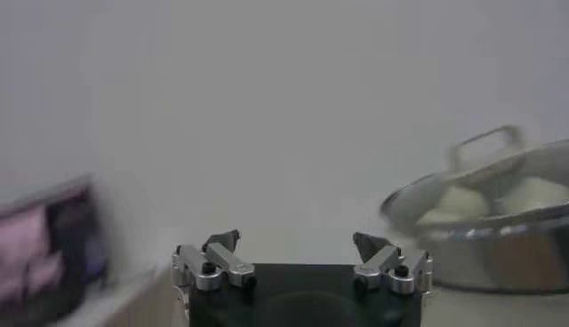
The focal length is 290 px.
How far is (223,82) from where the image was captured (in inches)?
22.37

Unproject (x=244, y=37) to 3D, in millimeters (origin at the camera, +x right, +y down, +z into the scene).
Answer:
(-78, -241, 553)

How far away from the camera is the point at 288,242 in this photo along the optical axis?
58.9 cm

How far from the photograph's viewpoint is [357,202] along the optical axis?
0.566m

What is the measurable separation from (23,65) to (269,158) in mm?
561

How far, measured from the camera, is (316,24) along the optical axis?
53.5cm

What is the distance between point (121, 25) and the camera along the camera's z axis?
0.578 meters

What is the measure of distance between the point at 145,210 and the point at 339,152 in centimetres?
42.0

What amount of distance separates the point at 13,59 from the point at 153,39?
317mm

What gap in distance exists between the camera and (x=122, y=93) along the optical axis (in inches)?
23.41

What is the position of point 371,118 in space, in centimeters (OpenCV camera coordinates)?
(15.9, -8.7, 54.7)

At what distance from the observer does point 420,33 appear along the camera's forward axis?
1.700 ft

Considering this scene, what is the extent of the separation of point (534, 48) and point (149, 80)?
71.1 cm

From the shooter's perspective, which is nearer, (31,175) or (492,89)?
(492,89)

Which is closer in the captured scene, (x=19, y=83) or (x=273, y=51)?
(x=273, y=51)

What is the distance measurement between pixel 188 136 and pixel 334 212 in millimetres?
330

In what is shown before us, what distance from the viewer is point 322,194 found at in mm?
572

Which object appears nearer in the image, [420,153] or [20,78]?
[420,153]

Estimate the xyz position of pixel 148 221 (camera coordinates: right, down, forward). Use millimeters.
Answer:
(-293, 120, 617)

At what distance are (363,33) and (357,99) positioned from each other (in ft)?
0.385

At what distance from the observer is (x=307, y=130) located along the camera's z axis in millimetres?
562
